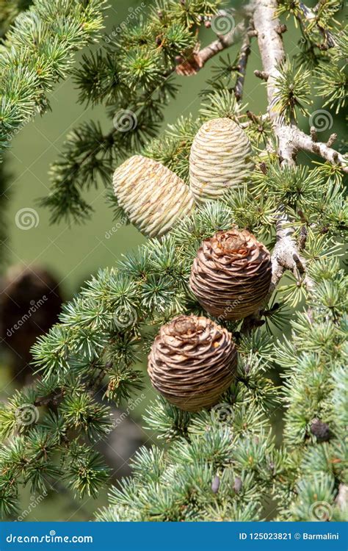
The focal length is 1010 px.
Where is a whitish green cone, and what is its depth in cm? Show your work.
Position in the image: (219, 159)
Opposite edges: (203, 202), (231, 120)
Size in pixels = √((231 − 203)² + (202 − 120)²) = 87 px
True size ≈ 6.8 cm
Depth = focal length × true size ÷ size in pixels = 1010 × 6.8 ÷ 87 = 78.9 cm
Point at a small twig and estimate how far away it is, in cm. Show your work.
Position in the image: (242, 67)
Opposite edges: (237, 101), (247, 33)
Size in pixels = √((247 − 237)² + (101 − 33)²) = 69 px
True size ≈ 6.2 cm
Depth = focal length × true size ÷ size in pixels = 1010 × 6.2 ÷ 69 = 90.8 cm
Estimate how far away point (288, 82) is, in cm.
80.2
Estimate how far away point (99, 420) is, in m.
0.771
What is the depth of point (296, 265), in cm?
73.2
